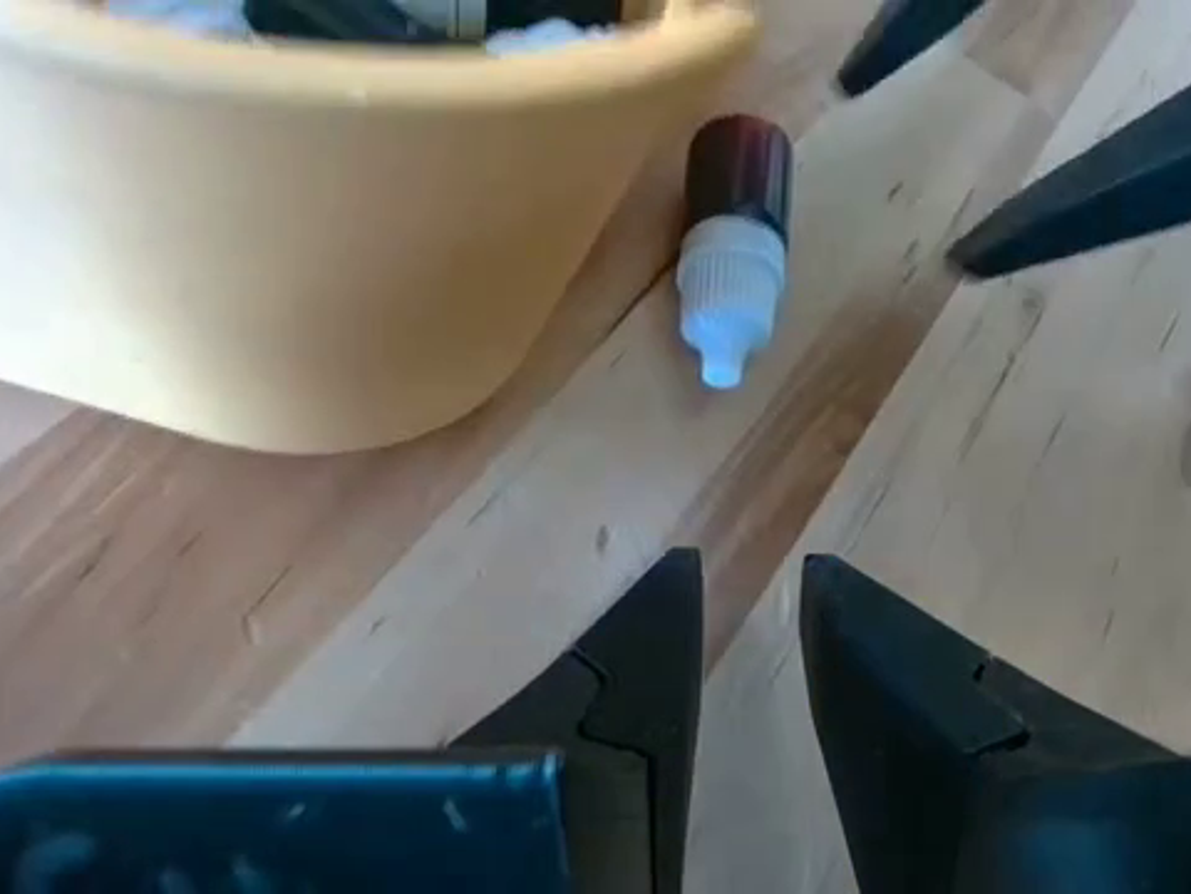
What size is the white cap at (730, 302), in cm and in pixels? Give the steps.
Actual size ≈ 2.7 cm
Endpoints: (730, 217), (730, 388)
Size in the image = 388 - 217 = 171 px
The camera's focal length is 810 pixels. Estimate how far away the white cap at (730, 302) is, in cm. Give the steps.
Depth = focal length · actual size / size in the image = 810 · 2.7 / 171 = 12.8 cm
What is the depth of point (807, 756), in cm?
11.4
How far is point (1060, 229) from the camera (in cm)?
11.2
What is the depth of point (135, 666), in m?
0.09
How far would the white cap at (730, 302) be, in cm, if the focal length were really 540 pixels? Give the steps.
Depth = focal length · actual size / size in the image = 540 · 2.7 / 171 = 8.5 cm
